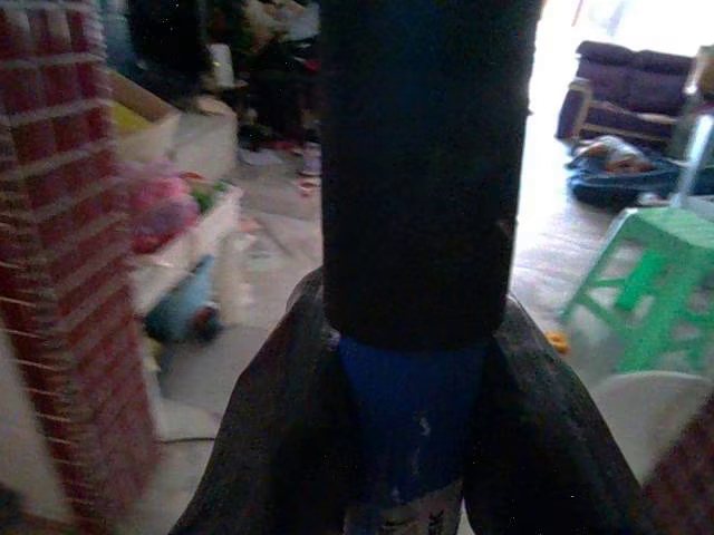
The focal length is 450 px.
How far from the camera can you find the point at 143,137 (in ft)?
3.119

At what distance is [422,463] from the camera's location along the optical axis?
0.215 feet

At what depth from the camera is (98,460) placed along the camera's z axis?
673 millimetres

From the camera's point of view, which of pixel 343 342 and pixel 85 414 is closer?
pixel 343 342

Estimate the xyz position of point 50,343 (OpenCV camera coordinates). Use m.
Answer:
(-0.355, 0.096, 0.522)

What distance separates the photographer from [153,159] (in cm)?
87.5

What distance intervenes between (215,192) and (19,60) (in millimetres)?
598

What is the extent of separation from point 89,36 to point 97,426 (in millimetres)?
516

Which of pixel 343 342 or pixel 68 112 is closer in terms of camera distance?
pixel 343 342

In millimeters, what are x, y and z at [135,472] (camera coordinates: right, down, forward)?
(-390, 371, 794)

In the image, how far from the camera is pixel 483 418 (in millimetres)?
61

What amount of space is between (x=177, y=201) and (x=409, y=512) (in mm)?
875

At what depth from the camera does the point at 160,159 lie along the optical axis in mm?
883

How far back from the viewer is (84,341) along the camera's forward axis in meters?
0.582

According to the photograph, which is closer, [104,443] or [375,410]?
[375,410]

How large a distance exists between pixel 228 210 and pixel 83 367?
526 millimetres

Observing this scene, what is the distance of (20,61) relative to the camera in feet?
1.373

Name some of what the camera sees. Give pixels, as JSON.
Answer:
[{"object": "dark blue sofa", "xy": [619, 74]}]
